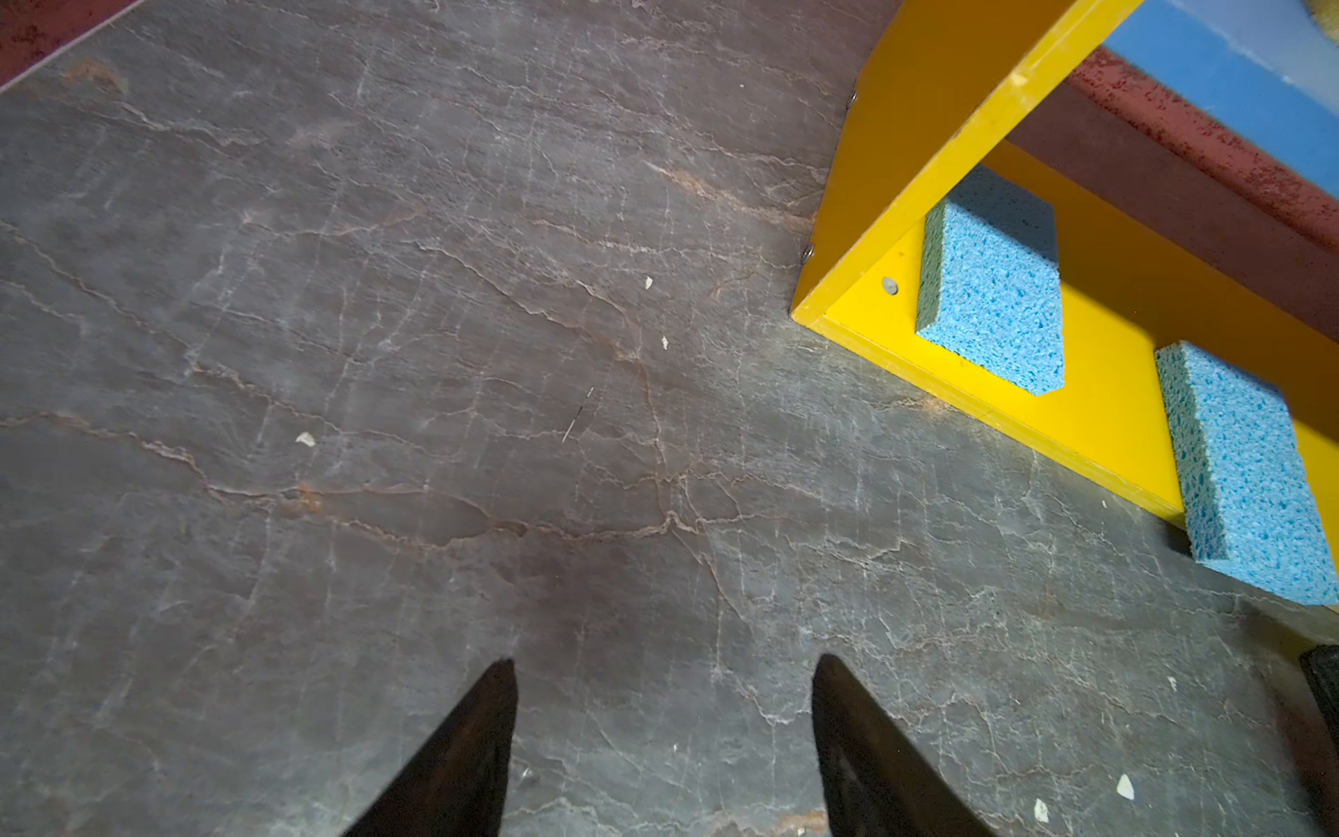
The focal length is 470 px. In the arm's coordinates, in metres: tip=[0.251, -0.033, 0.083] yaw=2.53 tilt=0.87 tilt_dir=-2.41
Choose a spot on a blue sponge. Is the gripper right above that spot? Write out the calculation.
Blue sponge: at (987, 306)
Spot straight below the gripper: (601, 657)
Error right in the image ≈ 0.183 m
Error up in the image ≈ 0.147 m
Image right, in the arm's axes = (cos(yaw), sin(yaw)) = (cos(2.53), sin(2.53)) = (-0.819, 0.574)
Image up, in the arm's axes = (-sin(yaw), cos(yaw)) = (-0.574, -0.819)
Move = error right × image right + error up × image up = 0.183 × (-0.819, 0.574) + 0.147 × (-0.574, -0.819) = (-0.234, -0.015) m
Target = tip + move = (0.251, -0.033) + (-0.234, -0.015) = (0.017, -0.048) m
Distance to move = √((-0.234)² + (-0.015)²) = 0.234 m
Lined up (within 0.02 m)? 0.234 ≥ 0.02, so no
